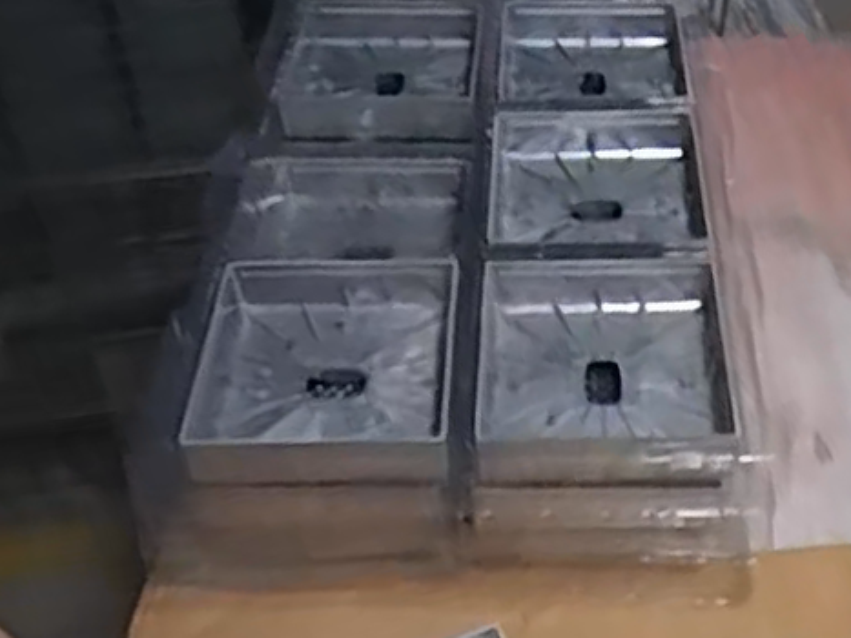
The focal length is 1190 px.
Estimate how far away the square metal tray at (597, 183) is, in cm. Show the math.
Edges: (491, 187), (700, 184)
Real span ≈ 13.5 cm
Span in the image = sqrt((700 - 491)^2 + (187 - 184)^2) = 209 px
Depth = focal length * real span / span in the image = 1190 * 13.5 / 209 = 76.9 cm
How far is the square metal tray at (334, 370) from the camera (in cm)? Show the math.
Edges: (194, 375), (449, 375)
Real span ≈ 14.1 cm
Span in the image = 449 - 194 = 255 px
Depth = focal length * real span / span in the image = 1190 * 14.1 / 255 = 65.8 cm
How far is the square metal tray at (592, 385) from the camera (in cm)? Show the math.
Edges: (477, 380), (730, 380)
Real span ≈ 13.8 cm
Span in the image = 730 - 477 = 253 px
Depth = focal length * real span / span in the image = 1190 * 13.8 / 253 = 64.9 cm
